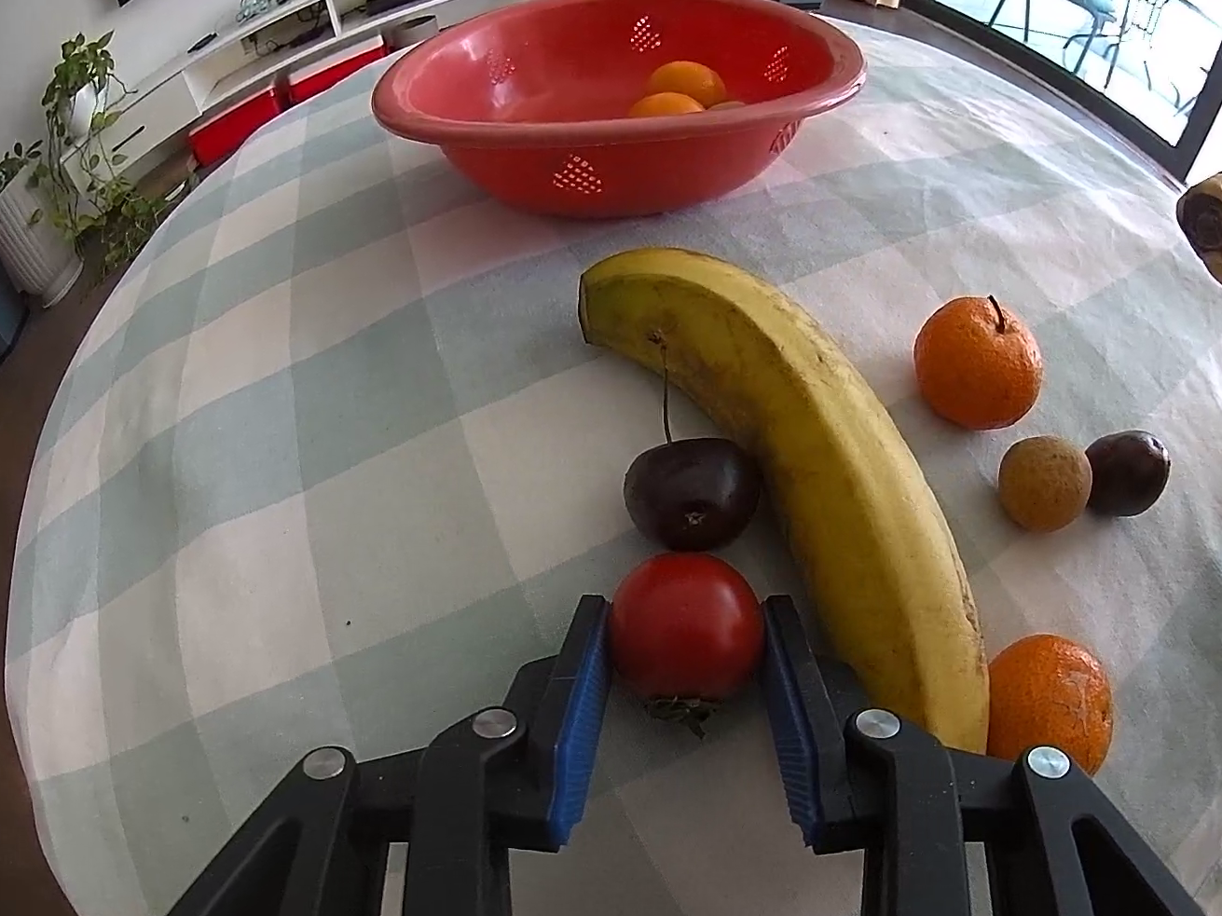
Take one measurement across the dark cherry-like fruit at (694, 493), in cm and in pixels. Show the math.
Actual span ≈ 3.0 cm
Edges: (624, 484), (759, 503)
Apparent span = sqrt((759 - 624)^2 + (503 - 484)^2) = 136 px
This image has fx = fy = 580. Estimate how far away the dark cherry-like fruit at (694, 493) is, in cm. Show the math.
Distance = focal length * actual span / apparent span = 580 * 3.0 / 136 = 12.8 cm
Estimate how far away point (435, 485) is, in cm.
14.6
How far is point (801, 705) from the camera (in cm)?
8.3
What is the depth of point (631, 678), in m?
0.106
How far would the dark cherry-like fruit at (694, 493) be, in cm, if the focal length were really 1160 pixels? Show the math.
Distance = focal length * actual span / apparent span = 1160 * 3.0 / 136 = 25.6 cm
